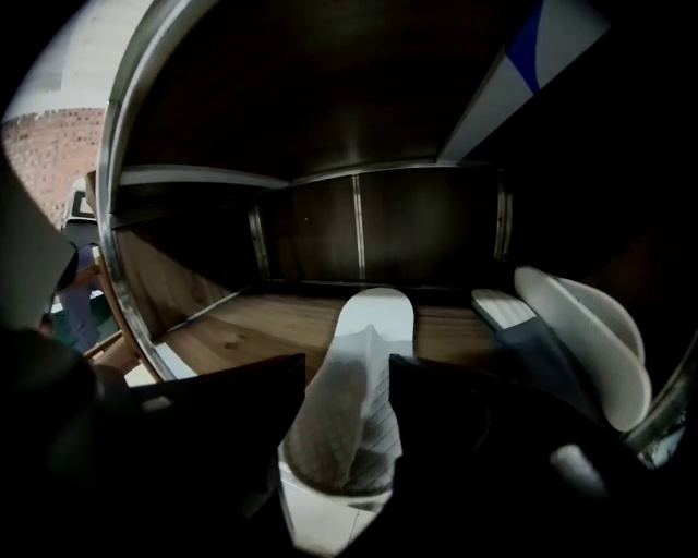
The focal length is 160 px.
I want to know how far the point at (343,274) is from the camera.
456 mm

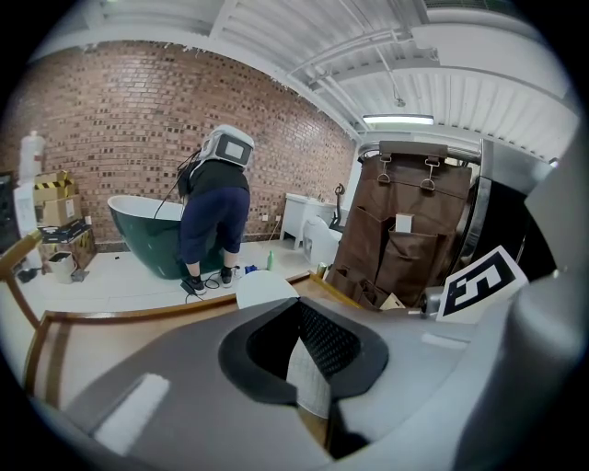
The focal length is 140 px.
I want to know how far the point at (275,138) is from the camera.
1737 mm

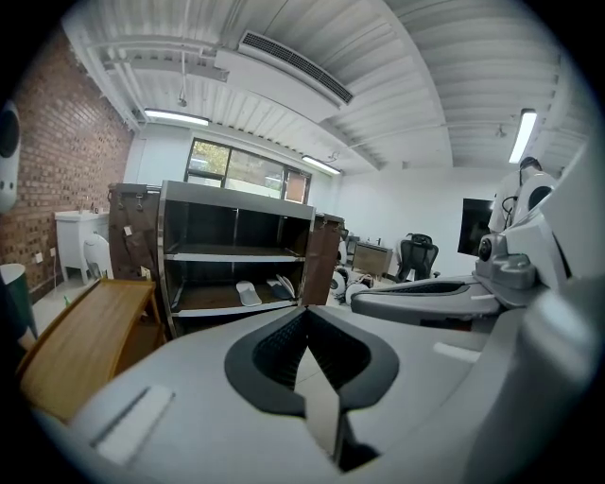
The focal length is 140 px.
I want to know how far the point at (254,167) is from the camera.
3477 mm

